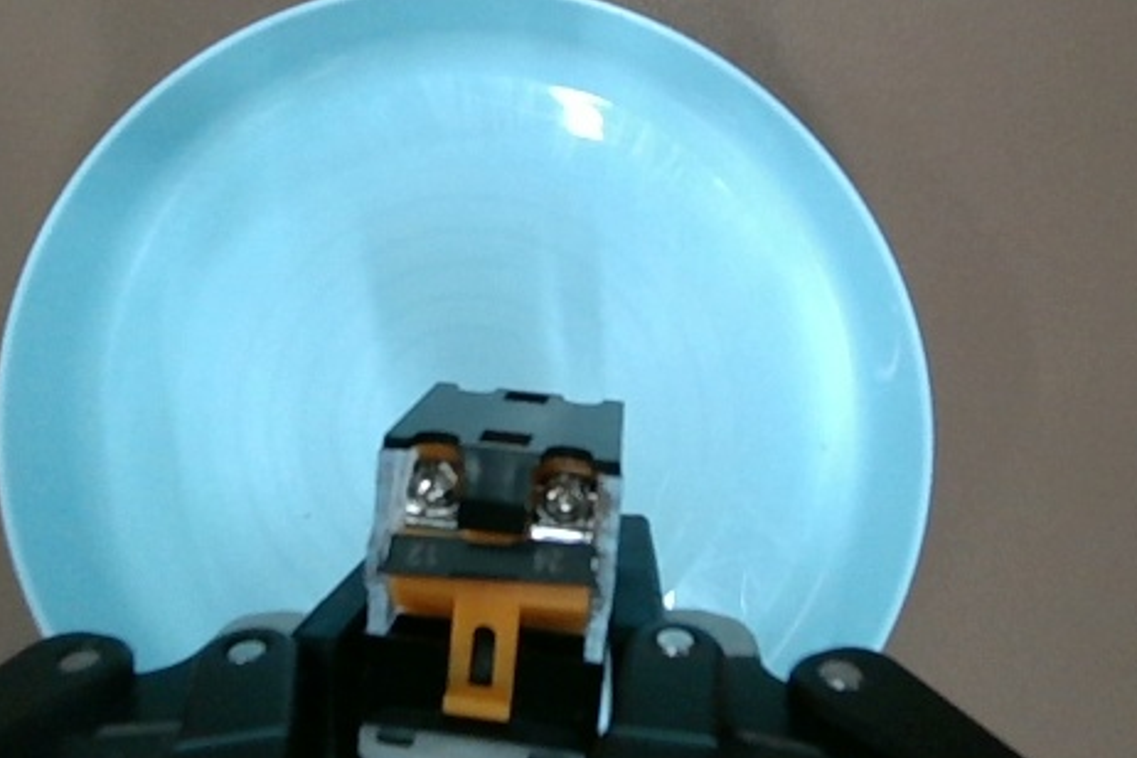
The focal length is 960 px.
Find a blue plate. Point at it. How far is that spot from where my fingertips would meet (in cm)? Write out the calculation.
Where the fingertips would meet: pixel (511, 604), depth ≈ 16.4 cm
Blue plate: pixel (407, 185), depth ≈ 19.8 cm
Ahead = object depth - fingertip depth = 19.8 - 16.4 = 3.4 cm
Right of the fingertips ≈ -2.4 cm
Down from the fingertips ≈ -7.4 cm
Straight-line distance = sqrt(ahead^2 + right^2 + down^2) = sqrt(3.4^2 + (-2.4)^2 + (-7.4)^2) = 8.5 cm
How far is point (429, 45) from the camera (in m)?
0.19
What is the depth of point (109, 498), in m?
0.20
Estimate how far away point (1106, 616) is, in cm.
21.1
